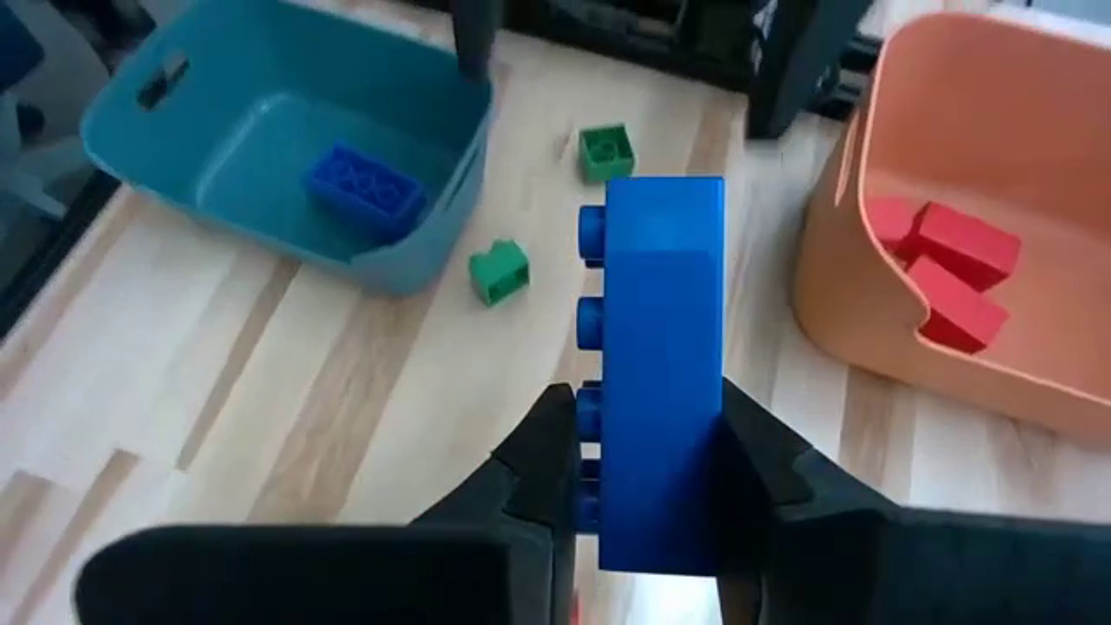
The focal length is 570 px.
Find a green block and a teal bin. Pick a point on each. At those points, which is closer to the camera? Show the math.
Green block: pixel (499, 268), depth ≈ 33.5 cm
Teal bin: pixel (264, 80), depth ≈ 39.2 cm
Comparison: 33.5 < 39.2
Answer: green block
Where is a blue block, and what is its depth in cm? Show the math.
Location: (653, 320)
Edges: (645, 571), (652, 177)
Apparent span = sqrt((652 - 645)^2 + (571 - 177)^2) = 394 px
Physical span ≈ 6.5 cm
Distance from the camera = focal length * physical span / apparent span = 570 * 6.5 / 394 = 9.4 cm
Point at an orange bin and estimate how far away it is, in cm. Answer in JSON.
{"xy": [978, 131], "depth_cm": 36.2}
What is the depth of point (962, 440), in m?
0.338
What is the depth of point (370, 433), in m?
0.324
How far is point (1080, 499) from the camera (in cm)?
32.8
